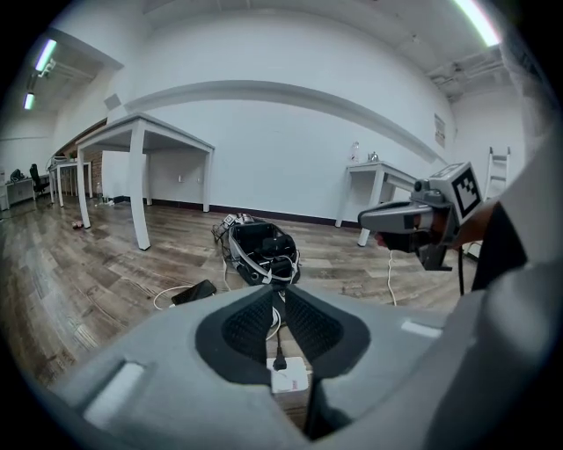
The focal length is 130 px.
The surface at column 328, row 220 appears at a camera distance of 161.4 cm.
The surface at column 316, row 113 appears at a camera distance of 122.6 cm.
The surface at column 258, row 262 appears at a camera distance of 62.5 cm.
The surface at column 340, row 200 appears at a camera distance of 155.6 cm.
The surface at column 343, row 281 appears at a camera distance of 62.9 cm.
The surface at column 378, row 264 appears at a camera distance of 81.9 cm.
